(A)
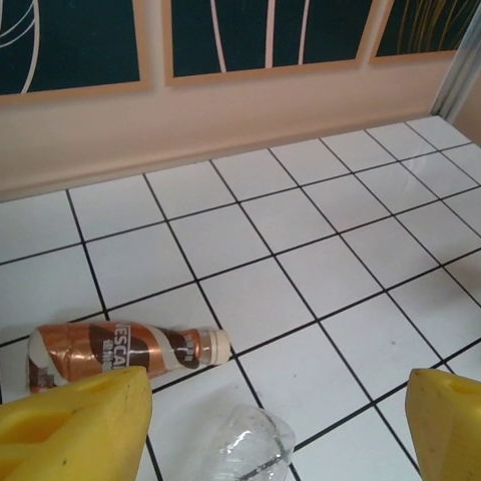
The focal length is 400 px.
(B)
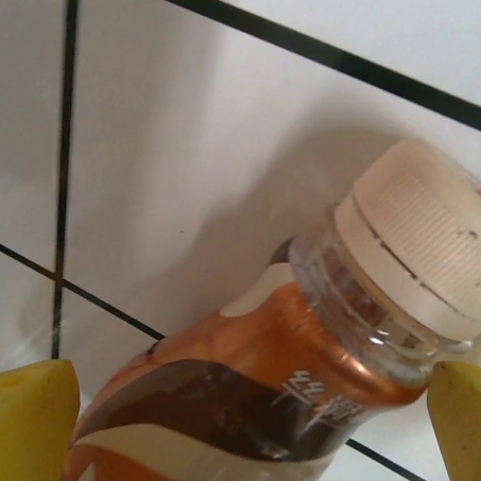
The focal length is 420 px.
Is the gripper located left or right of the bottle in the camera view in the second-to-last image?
Right.
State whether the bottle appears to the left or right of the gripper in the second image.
Right.
